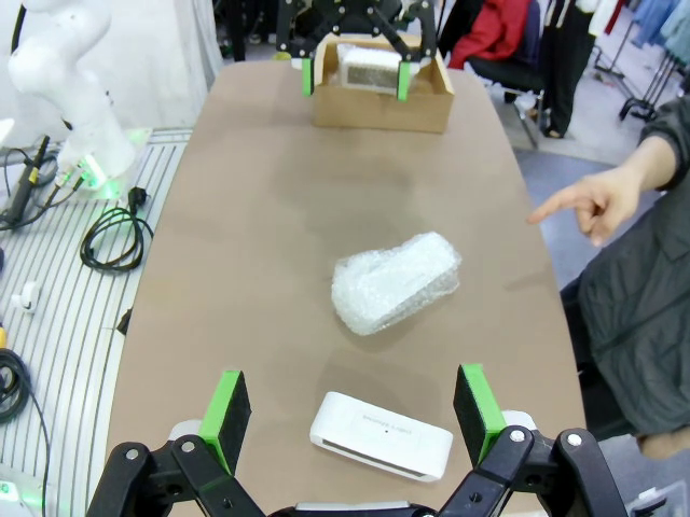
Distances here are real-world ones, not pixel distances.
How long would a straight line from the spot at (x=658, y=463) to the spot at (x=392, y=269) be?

Best guess: 1.736 meters.

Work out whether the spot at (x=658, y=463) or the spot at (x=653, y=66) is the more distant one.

The spot at (x=653, y=66), by depth.

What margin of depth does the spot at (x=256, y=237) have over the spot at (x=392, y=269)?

About 0.119 meters.

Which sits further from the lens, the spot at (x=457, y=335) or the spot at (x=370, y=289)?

The spot at (x=457, y=335) is the farther one.

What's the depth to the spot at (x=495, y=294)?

Close to 0.510 meters.

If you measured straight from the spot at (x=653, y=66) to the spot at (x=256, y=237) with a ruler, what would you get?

Around 5.435 meters.

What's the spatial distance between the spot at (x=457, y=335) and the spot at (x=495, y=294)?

Roughly 0.086 meters.

